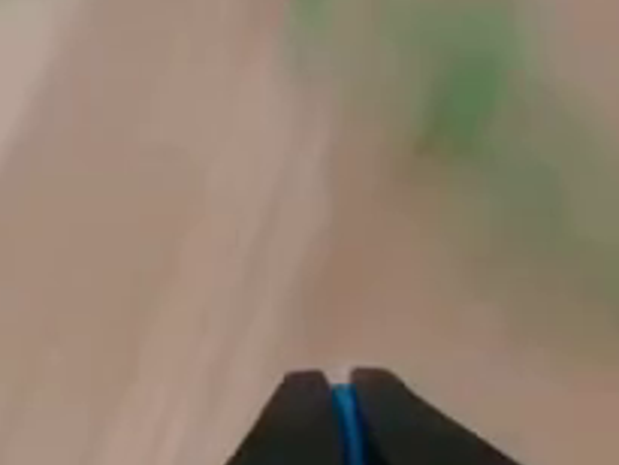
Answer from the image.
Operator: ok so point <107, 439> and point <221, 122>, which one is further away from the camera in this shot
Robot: Point <221, 122>.
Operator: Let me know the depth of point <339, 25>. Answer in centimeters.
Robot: Approx. 24.6 centimeters.
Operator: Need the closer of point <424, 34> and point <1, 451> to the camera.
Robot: Point <1, 451>.
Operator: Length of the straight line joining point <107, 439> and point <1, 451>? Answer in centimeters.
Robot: Approx. 2.1 centimeters.
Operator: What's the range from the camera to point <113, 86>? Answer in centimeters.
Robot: Approx. 23.1 centimeters.
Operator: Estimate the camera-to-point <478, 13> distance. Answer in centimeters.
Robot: Approx. 25.3 centimeters.
